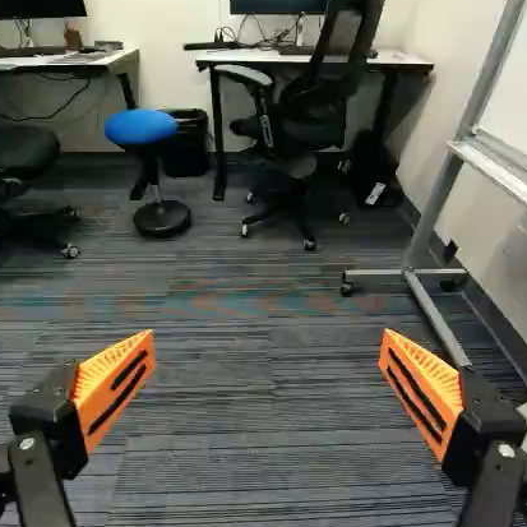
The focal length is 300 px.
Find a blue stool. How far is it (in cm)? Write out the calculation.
Position in the image: (141, 132)
Endpoints: (138, 110), (157, 236)
Size in pixels = sqrt((157 - 138)^2 + (236 - 110)^2) = 127 px
True size ≈ 59.2 cm
Distance = focal length * true size / size in pixels = 300 * 59.2 / 127 = 139.8 cm
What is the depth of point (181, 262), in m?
1.507
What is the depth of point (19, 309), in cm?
126.5
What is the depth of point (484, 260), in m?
1.254
